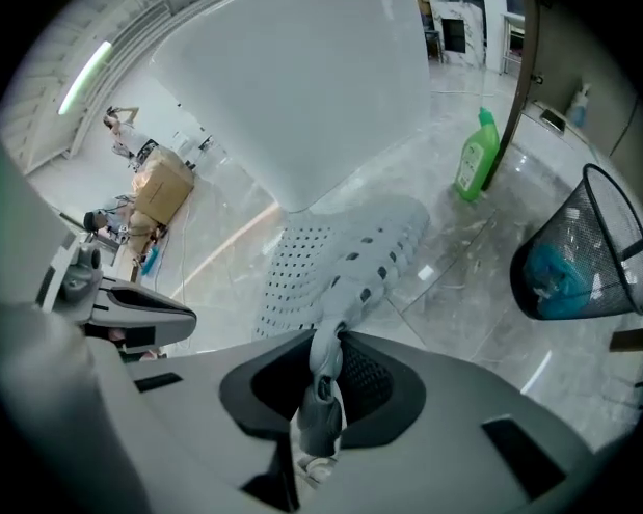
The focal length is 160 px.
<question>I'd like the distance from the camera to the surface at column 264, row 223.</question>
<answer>about 0.593 m</answer>
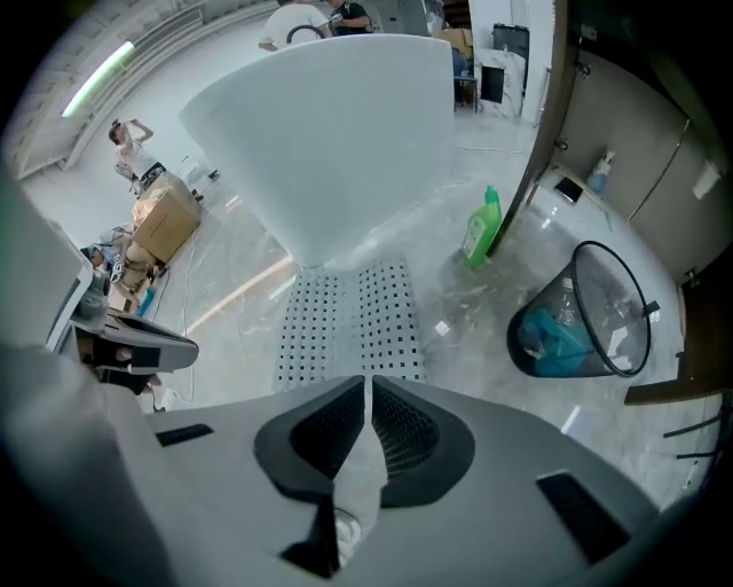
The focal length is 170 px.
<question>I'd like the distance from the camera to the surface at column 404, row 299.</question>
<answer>about 0.418 m</answer>
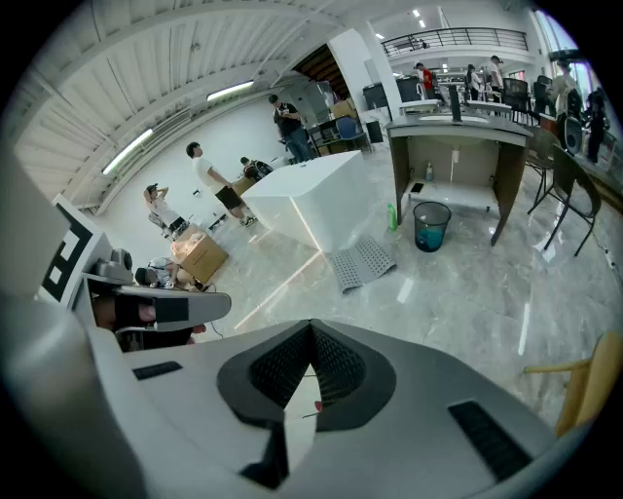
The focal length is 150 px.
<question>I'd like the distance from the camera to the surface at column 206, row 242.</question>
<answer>about 1.813 m</answer>
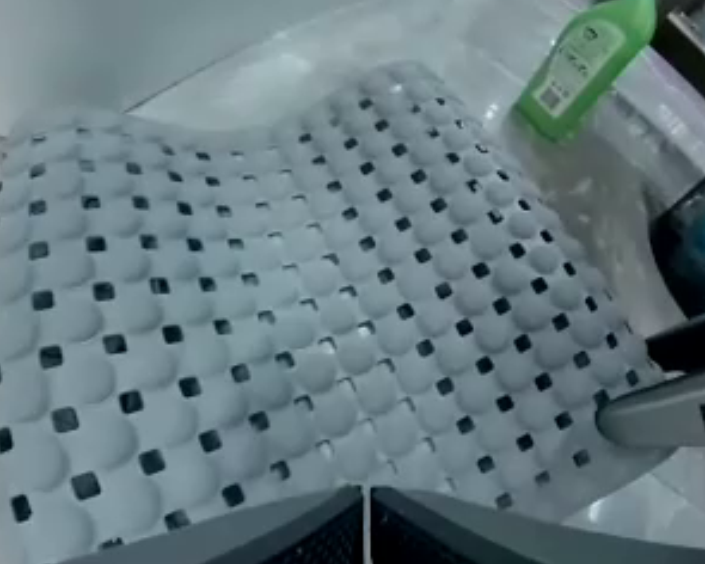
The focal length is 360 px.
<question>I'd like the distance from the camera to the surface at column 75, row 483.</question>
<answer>about 0.110 m</answer>
